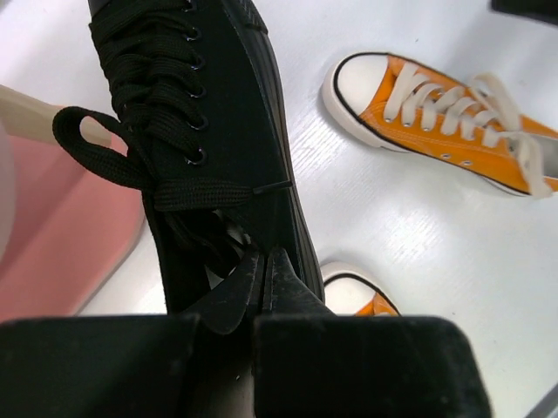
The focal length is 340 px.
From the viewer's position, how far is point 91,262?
1.087 ft

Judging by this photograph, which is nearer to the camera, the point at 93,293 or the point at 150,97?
the point at 150,97

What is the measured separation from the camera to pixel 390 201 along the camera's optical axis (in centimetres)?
35.2

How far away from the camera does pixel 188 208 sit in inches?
5.55

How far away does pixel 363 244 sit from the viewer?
353 millimetres

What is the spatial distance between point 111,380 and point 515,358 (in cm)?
43.9

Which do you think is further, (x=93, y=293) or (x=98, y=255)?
(x=93, y=293)

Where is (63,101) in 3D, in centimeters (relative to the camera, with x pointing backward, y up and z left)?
(-35.3, 11.8, 22.8)

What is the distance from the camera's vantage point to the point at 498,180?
312 millimetres

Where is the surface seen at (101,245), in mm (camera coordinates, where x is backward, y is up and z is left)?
(-330, -30, 175)

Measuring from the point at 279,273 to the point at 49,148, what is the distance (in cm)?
32.5

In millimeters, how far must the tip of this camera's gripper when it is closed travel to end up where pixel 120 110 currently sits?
93

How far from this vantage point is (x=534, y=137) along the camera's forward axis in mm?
295

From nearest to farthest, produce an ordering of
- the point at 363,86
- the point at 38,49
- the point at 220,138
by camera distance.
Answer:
the point at 220,138, the point at 363,86, the point at 38,49

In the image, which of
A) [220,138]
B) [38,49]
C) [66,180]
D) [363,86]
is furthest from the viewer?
[38,49]

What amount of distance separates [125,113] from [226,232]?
0.07m

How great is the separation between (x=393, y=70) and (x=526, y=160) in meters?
0.13

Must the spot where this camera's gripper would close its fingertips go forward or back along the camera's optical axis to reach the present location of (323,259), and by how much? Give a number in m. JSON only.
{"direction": "forward", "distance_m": 0.205}

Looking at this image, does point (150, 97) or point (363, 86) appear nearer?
point (150, 97)

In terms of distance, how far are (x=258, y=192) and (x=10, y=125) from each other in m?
0.18

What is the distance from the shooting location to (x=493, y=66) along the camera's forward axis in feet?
1.13

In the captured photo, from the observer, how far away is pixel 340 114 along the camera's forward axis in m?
0.32

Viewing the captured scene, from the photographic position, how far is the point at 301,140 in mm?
351

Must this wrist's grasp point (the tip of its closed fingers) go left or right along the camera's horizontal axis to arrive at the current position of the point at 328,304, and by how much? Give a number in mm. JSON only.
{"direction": "right", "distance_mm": 49}

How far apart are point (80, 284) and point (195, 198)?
0.26 m

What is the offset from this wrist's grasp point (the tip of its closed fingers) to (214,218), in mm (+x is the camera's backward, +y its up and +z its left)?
(0, 14, 24)

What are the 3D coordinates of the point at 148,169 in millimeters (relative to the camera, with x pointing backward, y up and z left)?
(-140, 18, 55)
